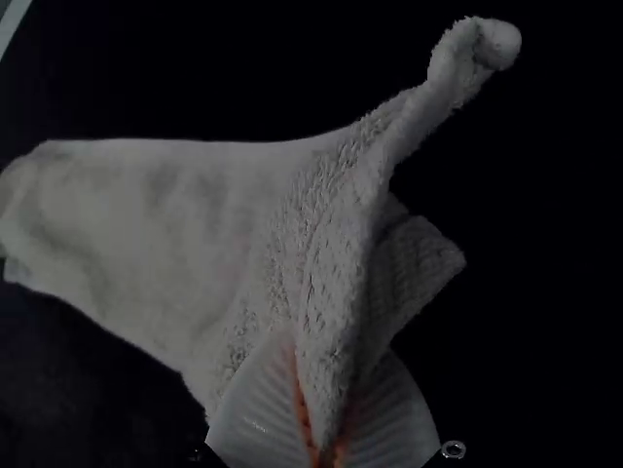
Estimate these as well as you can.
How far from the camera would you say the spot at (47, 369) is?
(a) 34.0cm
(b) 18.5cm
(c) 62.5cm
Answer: a
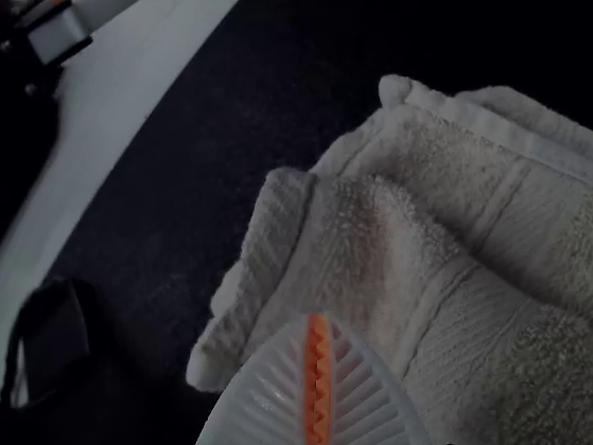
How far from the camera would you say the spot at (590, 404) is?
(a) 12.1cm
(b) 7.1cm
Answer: a
